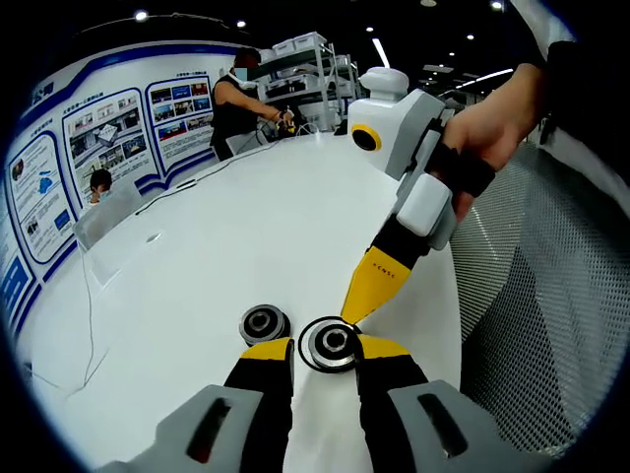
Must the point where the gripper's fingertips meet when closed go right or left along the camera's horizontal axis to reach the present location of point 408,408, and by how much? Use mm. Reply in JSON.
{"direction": "right", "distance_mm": 24}

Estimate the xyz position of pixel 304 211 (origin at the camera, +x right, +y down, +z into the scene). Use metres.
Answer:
(-0.029, -0.054, 0.372)

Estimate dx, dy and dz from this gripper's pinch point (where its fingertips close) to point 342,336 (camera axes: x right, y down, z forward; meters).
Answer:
(0.013, 0.013, 0.030)

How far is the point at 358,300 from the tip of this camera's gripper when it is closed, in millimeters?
31

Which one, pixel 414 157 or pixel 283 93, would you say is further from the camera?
pixel 283 93

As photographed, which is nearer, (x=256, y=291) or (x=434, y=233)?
(x=434, y=233)

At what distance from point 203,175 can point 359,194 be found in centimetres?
87.7

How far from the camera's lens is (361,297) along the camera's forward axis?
118 millimetres

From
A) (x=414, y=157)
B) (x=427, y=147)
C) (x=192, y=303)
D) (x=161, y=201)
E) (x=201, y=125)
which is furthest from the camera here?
(x=201, y=125)

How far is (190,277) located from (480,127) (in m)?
0.37

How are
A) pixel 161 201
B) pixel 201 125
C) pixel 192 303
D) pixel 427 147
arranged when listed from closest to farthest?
1. pixel 427 147
2. pixel 192 303
3. pixel 161 201
4. pixel 201 125

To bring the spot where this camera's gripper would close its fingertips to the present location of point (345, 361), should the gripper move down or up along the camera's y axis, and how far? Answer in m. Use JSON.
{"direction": "down", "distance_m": 0.026}

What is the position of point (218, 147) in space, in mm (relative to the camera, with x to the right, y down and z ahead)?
(-777, -713, 1325)

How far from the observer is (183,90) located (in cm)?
155.9

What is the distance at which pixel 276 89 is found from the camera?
80.93 inches

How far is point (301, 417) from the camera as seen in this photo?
0.361ft

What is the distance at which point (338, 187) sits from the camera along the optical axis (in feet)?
1.47

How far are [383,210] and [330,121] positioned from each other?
2.38m

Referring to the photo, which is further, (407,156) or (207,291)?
(207,291)

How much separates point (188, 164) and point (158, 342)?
2537 millimetres

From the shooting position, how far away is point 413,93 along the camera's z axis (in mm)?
117

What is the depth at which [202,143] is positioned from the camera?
2.10m

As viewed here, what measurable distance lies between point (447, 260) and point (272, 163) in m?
0.75

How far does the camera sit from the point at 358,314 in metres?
0.12

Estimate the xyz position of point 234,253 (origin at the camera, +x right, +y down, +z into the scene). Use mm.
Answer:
(-128, 18, 292)

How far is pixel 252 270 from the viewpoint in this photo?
255 millimetres

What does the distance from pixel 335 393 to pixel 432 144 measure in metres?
0.18
